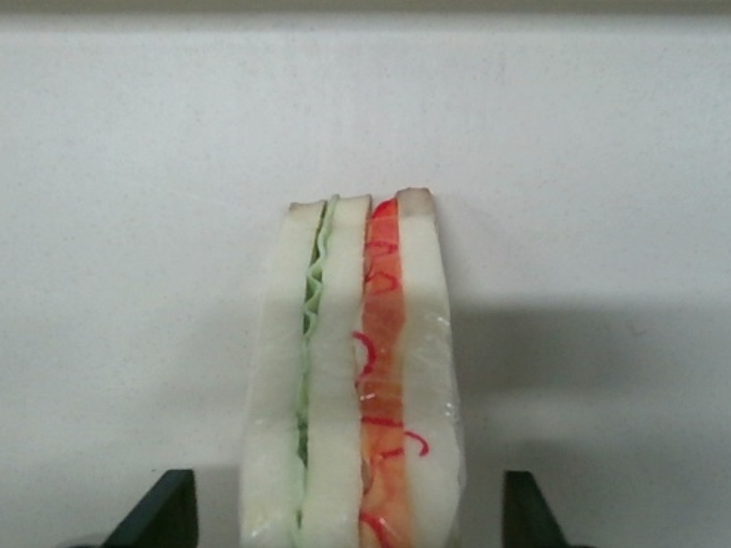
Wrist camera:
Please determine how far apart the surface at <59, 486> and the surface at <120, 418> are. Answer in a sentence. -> From the surface at <59, 486> to the surface at <120, 418> it is 0.033 metres.
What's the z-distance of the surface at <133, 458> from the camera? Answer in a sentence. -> In this image, the depth of the surface at <133, 458> is roughly 0.198 metres.
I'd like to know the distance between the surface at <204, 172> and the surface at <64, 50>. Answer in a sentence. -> The actual distance between the surface at <204, 172> and the surface at <64, 50> is close to 0.057 metres.
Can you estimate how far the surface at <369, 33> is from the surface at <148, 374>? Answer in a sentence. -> distance from the surface at <148, 374> to the surface at <369, 33> is roughly 0.134 metres
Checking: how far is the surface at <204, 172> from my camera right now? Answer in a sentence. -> Measured from the camera, the surface at <204, 172> is 0.190 metres away.
